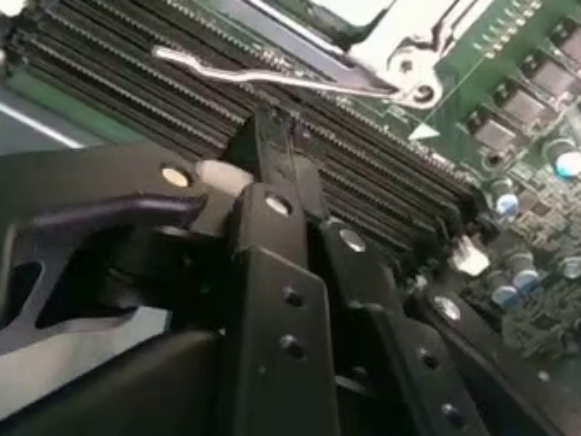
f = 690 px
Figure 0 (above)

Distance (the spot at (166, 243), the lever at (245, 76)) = 88 millimetres
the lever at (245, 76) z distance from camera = 184 millimetres
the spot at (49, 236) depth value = 86 millimetres
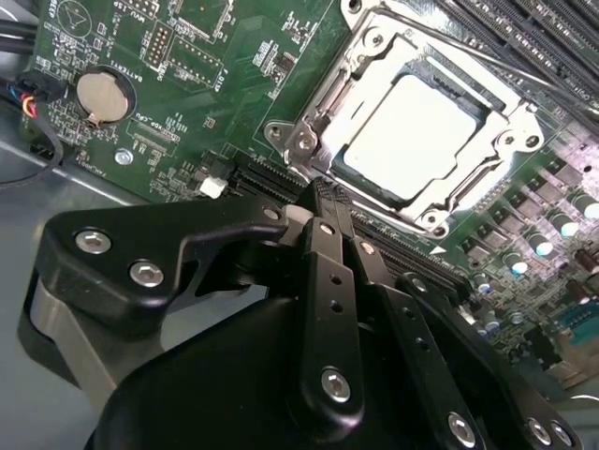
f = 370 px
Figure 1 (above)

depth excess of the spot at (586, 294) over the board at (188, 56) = 49 millimetres
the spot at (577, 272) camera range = 196 millimetres
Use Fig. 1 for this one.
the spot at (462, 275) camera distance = 199 millimetres
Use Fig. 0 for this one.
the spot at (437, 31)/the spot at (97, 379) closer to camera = the spot at (97, 379)
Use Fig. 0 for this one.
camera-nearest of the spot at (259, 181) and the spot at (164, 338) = the spot at (164, 338)
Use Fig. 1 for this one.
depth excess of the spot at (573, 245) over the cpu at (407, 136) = 37 millimetres
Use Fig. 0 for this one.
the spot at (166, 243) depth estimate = 106 millimetres
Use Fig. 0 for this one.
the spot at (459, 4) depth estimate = 170 millimetres
